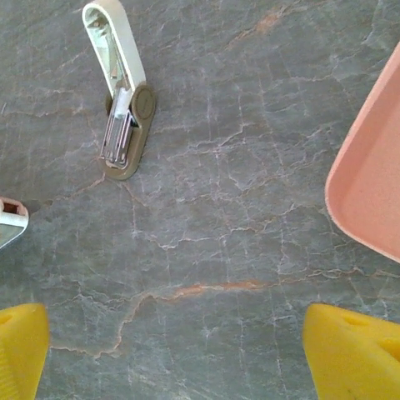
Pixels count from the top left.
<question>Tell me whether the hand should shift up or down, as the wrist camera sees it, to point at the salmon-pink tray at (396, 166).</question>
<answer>up</answer>
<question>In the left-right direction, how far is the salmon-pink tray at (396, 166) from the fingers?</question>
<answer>right 11.1 centimeters</answer>
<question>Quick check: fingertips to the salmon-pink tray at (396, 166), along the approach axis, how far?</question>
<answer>about 8.4 centimeters</answer>
